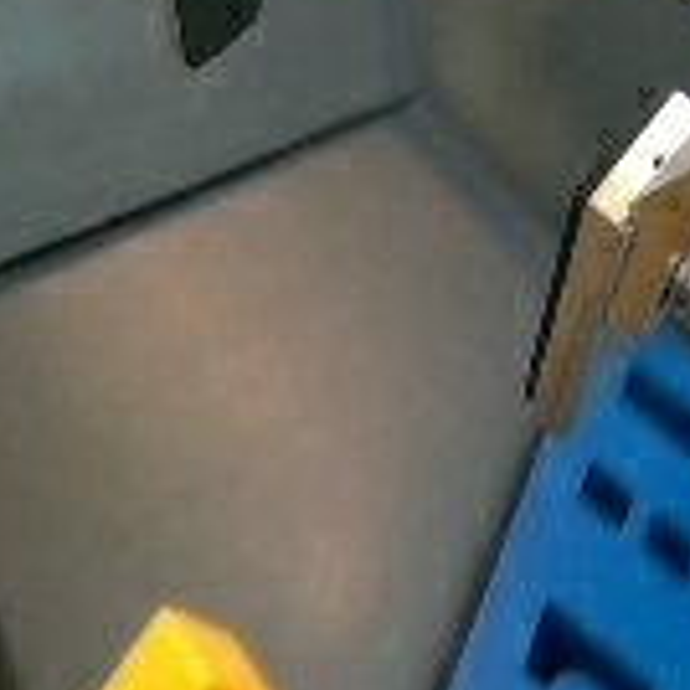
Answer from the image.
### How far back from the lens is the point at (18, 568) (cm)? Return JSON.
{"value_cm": 32.8}

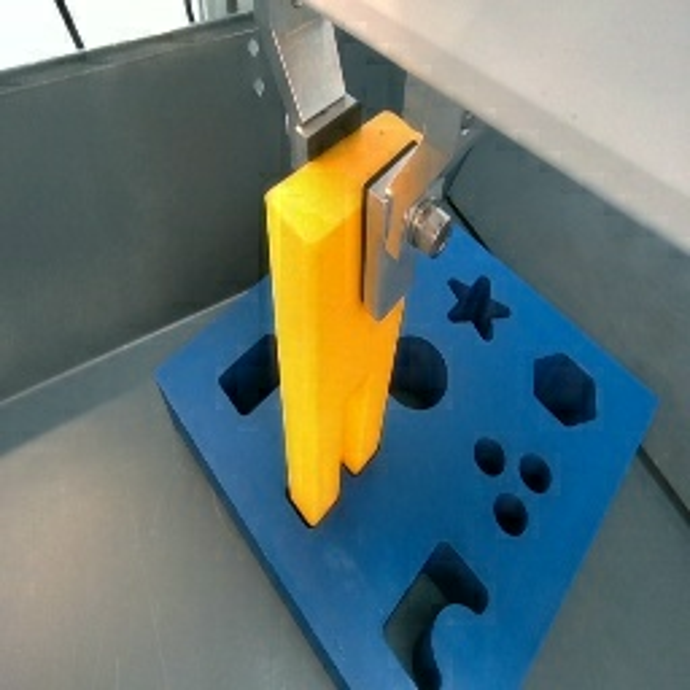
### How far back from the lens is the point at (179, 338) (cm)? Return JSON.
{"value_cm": 33.3}

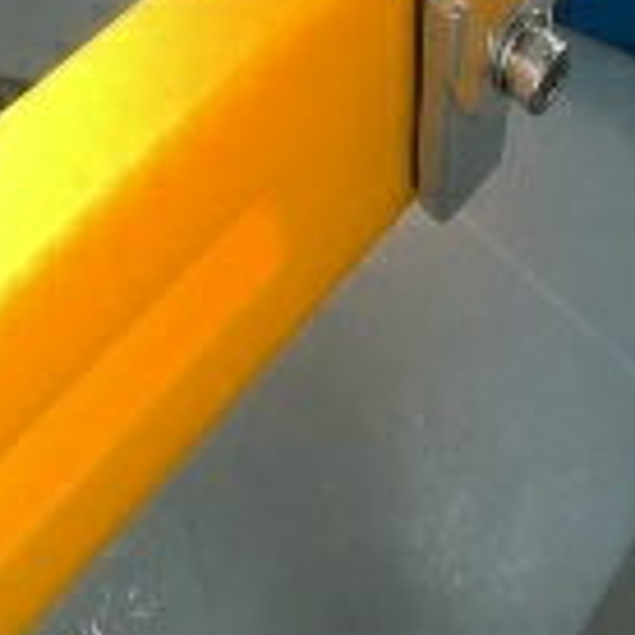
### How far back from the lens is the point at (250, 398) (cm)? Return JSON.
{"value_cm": 31.5}

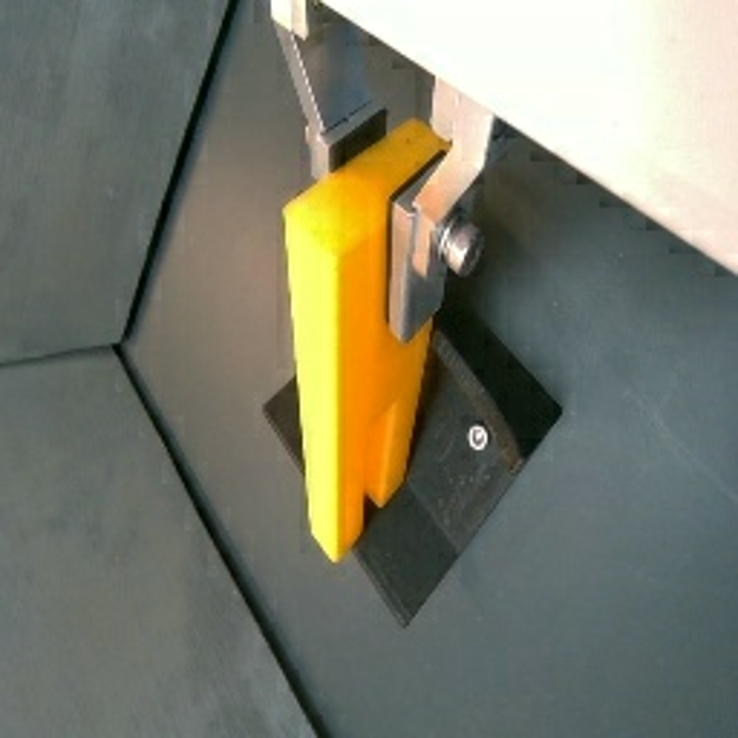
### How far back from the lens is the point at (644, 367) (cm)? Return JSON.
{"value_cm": 19.0}

